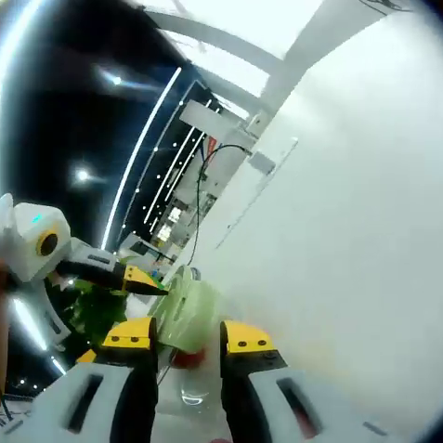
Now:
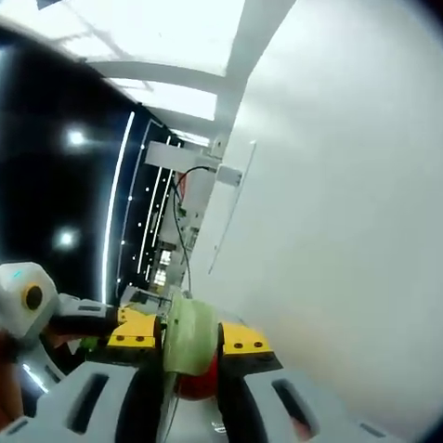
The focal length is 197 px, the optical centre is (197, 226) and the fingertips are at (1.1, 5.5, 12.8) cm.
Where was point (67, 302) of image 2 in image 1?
[78, 248]
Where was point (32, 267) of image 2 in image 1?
[55, 215]
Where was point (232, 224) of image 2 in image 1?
[252, 211]
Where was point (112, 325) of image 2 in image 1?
[116, 281]
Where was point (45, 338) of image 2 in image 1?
[48, 280]
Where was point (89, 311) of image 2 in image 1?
[98, 262]
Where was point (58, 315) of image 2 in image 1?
[66, 260]
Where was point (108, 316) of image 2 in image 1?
[115, 271]
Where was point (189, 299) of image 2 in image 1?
[198, 281]
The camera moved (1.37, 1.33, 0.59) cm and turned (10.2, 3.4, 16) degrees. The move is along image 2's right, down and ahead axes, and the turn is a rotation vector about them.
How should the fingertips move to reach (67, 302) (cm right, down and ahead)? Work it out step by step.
Same point in image 1: (78, 248)
Lens distortion: too large to triangulate
Estimated depth ≈ 17.6 cm
Right of the camera ≈ -14.8 cm
Down from the camera ≈ 8.7 cm
From the fingertips = (right, down, depth) - fingertips = (-14.8, 8.7, 17.6) - (1.1, 5.5, 12.8) = (-15.9, 3.2, 4.8) cm
Would closing now pinch that exact spot? no
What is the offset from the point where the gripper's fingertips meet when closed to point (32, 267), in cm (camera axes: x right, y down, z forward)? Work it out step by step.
Same point in image 1: (55, 215)
Lens distortion: too large to triangulate
Estimated depth ≈ 13.6 cm
Right of the camera ≈ -15.7 cm
Down from the camera ≈ 4.0 cm
From the fingertips = (right, down, depth) - fingertips = (-15.7, 4.0, 13.6) - (1.1, 5.5, 12.8) = (-16.8, -1.5, 0.8) cm
Would closing now pinch that exact spot? no
